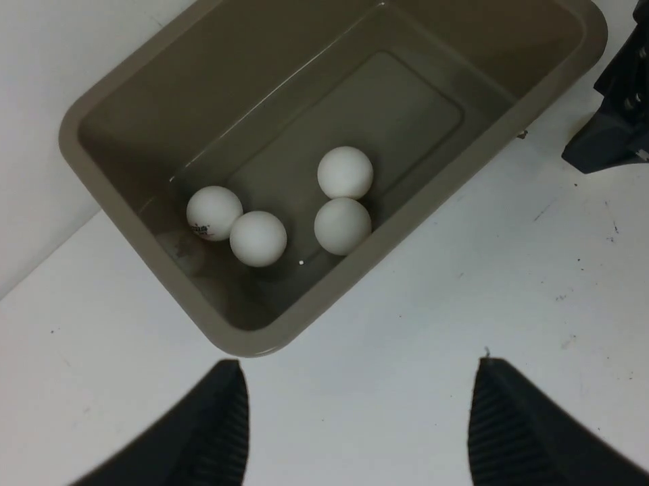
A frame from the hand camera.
How much distance separates the camera from the spot at <416, 211>?
Answer: Estimated at 34.2cm.
When you look at this picture and think about how far things are from the camera, which would you say is nearer, the spot at <334, 457> or the spot at <116, 278>?
Answer: That's the spot at <334, 457>.
camera to the spot at <415, 156> distance pls
Answer: I'd estimate 46.4cm.
What is the depth value of the spot at <537, 238>?
Answer: That's 42.6cm.
does the spot at <309, 156> sit further than 20cm away from the lens
Write 1 for yes and 0 for no.
Answer: 1
What distance separates the spot at <422, 297> from the camera?
Answer: Maybe 42.2cm.
The spot at <334, 457> and the spot at <116, 278>: distance?
Answer: Close to 22.2cm.
